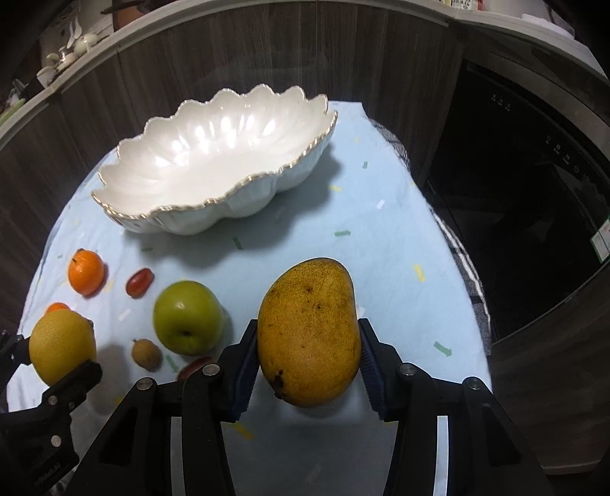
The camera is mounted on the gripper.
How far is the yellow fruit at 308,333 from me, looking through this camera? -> 8.8 cm
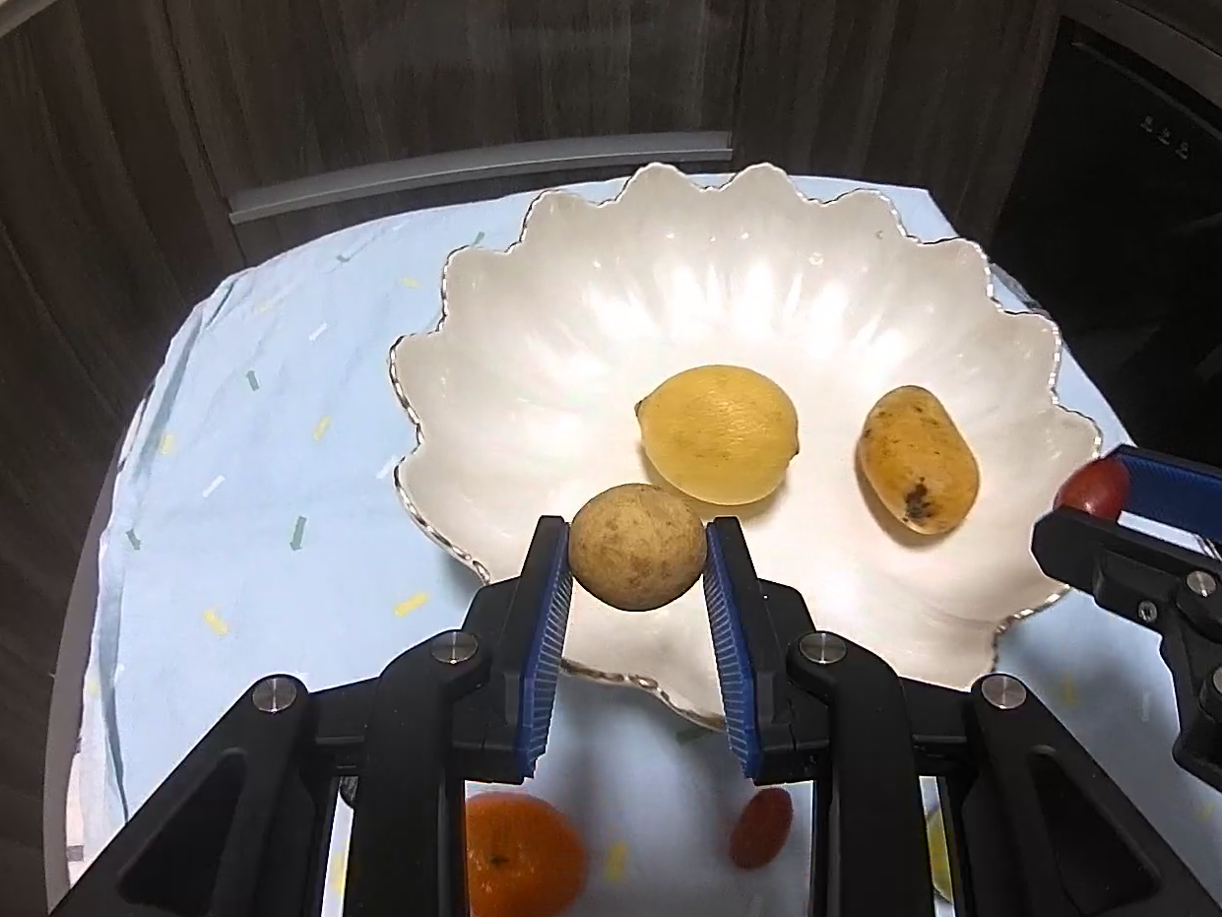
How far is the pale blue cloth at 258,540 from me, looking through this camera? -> 22.3 cm
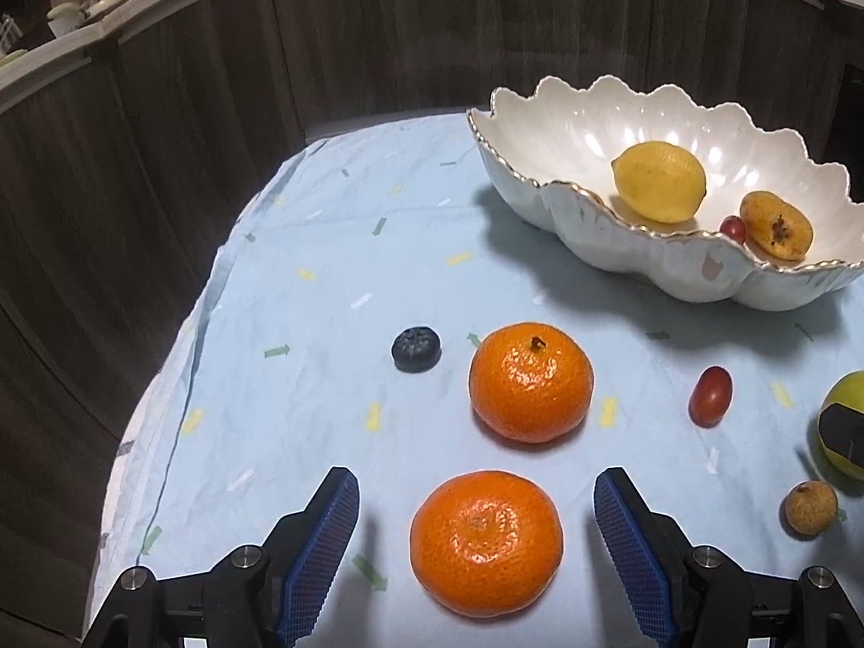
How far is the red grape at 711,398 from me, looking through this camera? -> 15.4 cm
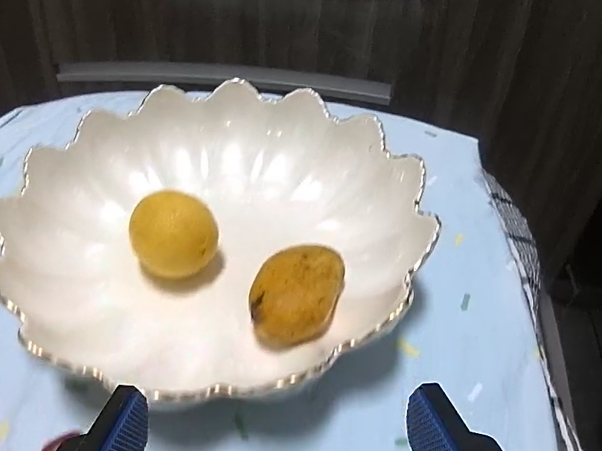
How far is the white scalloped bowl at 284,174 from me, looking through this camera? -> 36.0 cm
